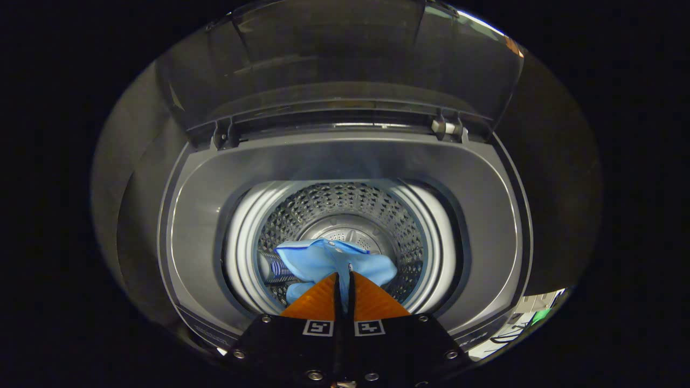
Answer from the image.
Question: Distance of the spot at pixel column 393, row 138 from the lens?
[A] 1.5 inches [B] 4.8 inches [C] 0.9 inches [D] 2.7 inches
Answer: B

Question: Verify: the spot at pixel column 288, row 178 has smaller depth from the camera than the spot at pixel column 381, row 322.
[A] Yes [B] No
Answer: B

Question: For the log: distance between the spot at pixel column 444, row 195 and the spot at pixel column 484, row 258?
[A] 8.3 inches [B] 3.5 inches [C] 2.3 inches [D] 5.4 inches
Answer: B

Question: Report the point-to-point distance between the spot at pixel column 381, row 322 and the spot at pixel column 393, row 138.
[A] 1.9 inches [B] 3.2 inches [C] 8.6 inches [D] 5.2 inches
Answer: D

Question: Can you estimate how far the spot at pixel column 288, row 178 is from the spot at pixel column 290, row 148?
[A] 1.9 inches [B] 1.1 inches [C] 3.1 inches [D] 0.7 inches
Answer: A

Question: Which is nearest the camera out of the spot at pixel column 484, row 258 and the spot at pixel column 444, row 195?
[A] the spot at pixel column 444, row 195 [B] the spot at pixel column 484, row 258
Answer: B

